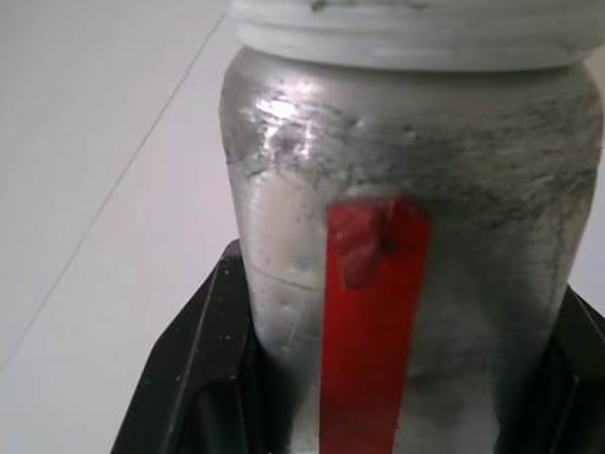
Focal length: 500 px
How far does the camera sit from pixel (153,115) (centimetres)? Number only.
74.6

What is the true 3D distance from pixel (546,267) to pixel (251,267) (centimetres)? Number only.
3.6

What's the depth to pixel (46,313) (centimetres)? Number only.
79.0

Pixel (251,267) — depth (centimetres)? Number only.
6.3

